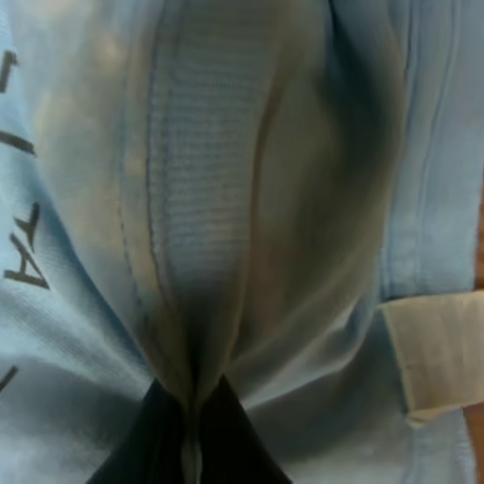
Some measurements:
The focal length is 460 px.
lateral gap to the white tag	8.7 centimeters right.
